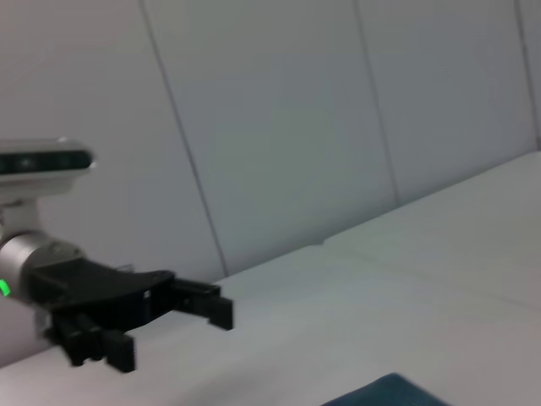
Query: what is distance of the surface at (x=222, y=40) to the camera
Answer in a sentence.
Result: The range from the camera to the surface at (x=222, y=40) is 0.883 metres.
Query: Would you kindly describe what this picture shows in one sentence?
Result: A black robot gripper on a silver and white arm reaches in from the left over a white surface, with a pale panelled wall behind it and part of a dark blue object at the bottom edge.
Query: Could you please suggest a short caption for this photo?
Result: Robot gripper above a white surface
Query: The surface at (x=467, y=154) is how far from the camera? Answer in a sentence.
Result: Measured from the camera, the surface at (x=467, y=154) is 1.096 metres away.
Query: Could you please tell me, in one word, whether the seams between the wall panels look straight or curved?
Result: Straight
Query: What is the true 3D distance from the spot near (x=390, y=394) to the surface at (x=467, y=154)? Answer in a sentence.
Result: The distance separating the spot near (x=390, y=394) and the surface at (x=467, y=154) is roughly 0.766 metres.
